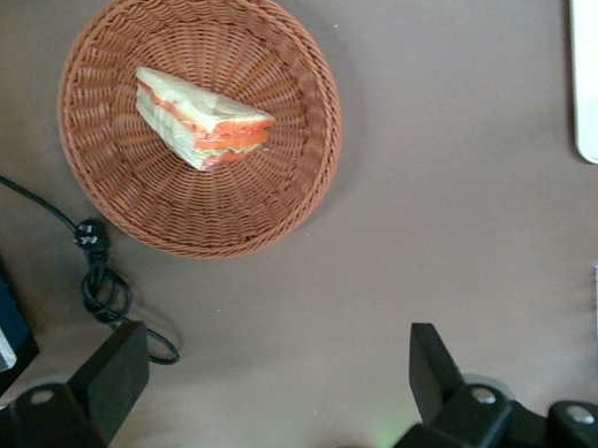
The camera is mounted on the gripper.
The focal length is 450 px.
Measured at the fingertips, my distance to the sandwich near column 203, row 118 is 0.28 m.
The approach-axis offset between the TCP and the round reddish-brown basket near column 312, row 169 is 0.33 m.
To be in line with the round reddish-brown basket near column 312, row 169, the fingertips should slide 0.01 m right.
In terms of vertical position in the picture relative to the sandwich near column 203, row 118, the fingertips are further down.
